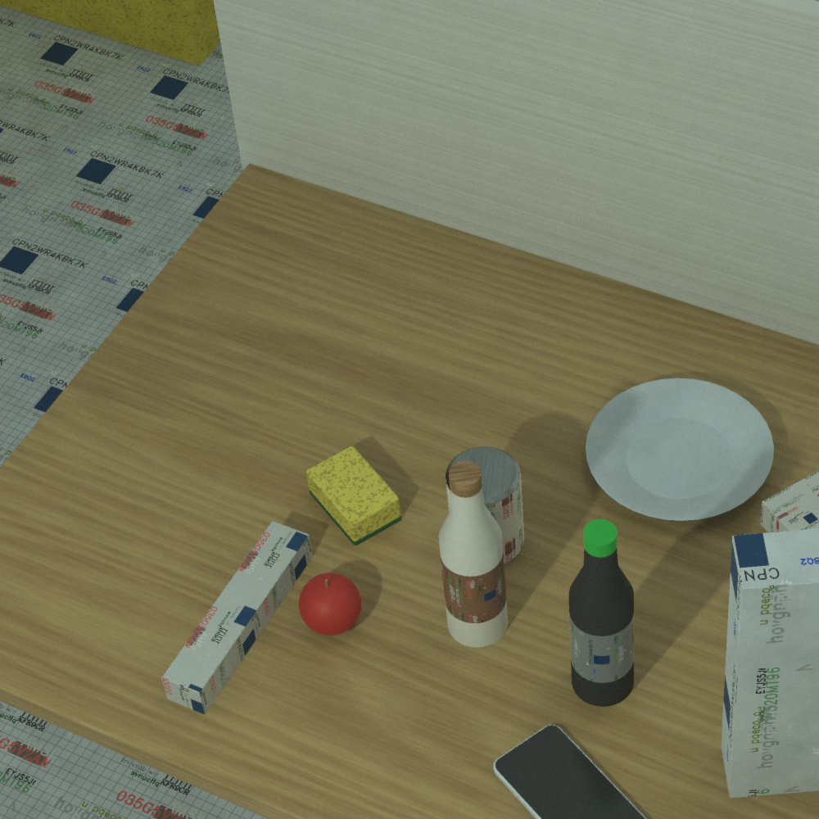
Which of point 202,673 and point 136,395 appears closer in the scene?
point 202,673

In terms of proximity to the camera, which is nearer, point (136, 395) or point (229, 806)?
point (136, 395)

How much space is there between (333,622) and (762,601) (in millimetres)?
504

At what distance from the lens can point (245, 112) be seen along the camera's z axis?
8.724ft

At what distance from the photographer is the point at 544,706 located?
7.152 ft

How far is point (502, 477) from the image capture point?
222.9 cm

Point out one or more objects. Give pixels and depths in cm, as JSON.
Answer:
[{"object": "box", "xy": [237, 617], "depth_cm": 222.9}, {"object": "plate", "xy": [680, 449], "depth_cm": 237.4}]

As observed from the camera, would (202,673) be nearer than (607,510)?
Yes

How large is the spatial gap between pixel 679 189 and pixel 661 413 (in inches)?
9.31

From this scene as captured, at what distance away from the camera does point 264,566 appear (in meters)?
2.269

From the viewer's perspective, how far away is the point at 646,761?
213.1 cm

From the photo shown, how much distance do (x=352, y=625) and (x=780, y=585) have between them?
1.724ft

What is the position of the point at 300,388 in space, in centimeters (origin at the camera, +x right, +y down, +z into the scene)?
(-11.8, -2.3, 247.6)

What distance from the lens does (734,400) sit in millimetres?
2393

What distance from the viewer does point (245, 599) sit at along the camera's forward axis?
7.361 feet

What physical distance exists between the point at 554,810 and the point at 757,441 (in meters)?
0.485

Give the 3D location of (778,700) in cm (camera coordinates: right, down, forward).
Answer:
(32.2, 25.4, 198.2)

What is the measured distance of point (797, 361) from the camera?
2.449 m
